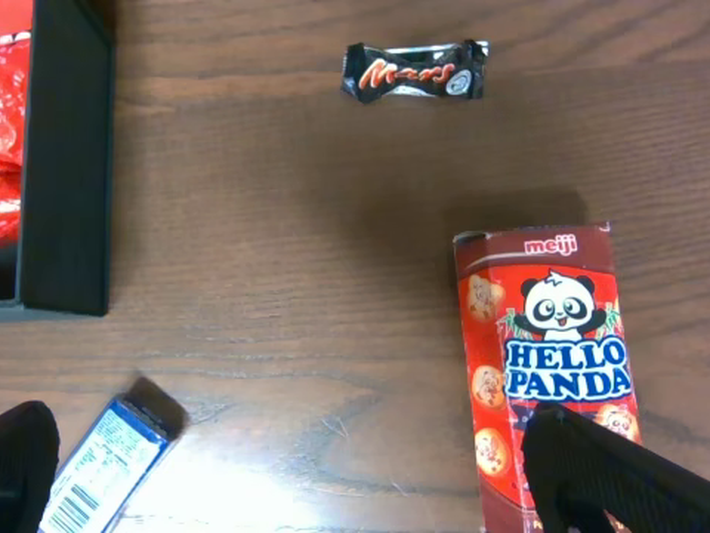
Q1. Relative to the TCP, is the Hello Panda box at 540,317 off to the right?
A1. Yes.

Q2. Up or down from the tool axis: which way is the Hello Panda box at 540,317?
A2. Move down.

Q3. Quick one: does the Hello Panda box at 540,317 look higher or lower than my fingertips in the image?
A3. The Hello Panda box at 540,317 is higher in the image.

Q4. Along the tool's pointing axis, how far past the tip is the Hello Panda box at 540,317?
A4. Close to 0.119 m.

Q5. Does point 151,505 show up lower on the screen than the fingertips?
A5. Yes.

